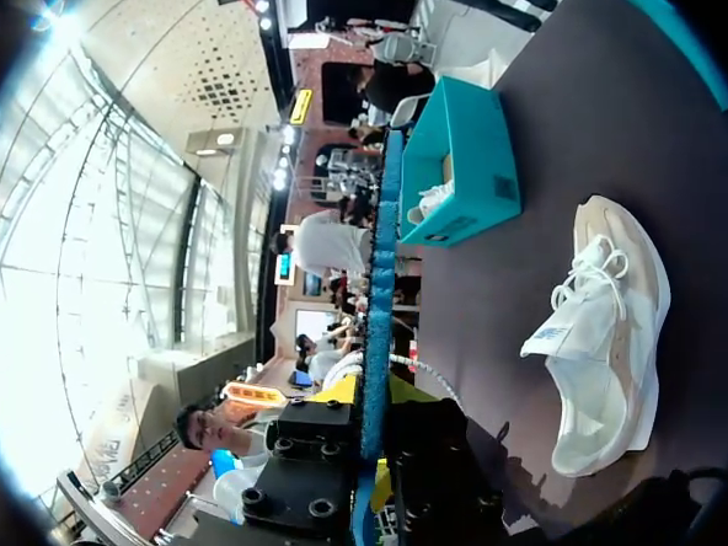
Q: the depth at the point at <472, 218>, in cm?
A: 45.8
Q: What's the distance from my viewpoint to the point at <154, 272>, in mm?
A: 4487
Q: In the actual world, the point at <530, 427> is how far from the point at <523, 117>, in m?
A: 0.546
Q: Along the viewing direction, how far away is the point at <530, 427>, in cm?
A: 29.5
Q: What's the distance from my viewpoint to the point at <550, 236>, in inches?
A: 12.5
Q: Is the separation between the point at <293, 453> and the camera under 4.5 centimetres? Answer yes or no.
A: no
